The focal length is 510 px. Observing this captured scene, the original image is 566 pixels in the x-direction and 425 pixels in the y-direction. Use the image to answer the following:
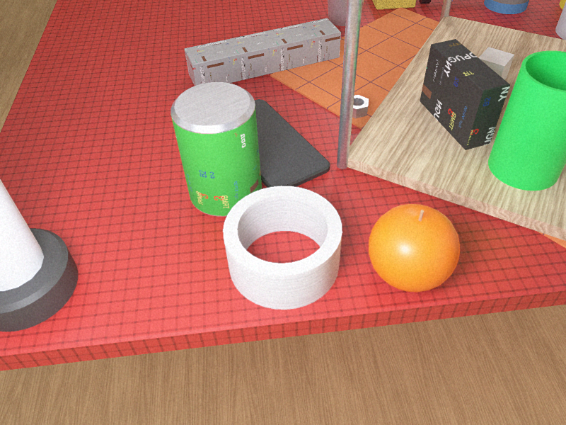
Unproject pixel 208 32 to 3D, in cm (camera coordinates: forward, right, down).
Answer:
(75.7, -11.1, -26.8)

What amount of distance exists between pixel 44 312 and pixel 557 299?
0.435m

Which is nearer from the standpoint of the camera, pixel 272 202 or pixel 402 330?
pixel 272 202

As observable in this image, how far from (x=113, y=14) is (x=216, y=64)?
287 millimetres

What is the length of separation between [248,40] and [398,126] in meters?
0.233

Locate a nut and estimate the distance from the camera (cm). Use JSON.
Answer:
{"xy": [360, 106], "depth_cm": 59.2}

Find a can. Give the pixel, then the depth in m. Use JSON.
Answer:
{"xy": [217, 145], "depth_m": 0.431}

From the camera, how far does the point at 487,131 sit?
0.524 metres

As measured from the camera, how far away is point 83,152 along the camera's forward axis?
1.883 feet

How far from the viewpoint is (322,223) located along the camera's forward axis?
445 mm

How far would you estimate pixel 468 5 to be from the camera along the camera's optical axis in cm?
79.5

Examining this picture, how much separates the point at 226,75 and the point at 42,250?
32.8 centimetres

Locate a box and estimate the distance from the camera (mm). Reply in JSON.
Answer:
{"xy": [463, 93], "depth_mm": 512}

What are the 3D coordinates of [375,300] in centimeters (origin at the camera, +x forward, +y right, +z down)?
(42.9, 7.8, 7.4)

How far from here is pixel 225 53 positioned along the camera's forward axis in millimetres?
636

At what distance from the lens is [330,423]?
114.2cm

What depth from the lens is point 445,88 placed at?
21.21 inches

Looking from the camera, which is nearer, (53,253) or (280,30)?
(53,253)

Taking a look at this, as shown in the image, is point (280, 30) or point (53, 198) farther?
point (280, 30)

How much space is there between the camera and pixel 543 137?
44.6 cm
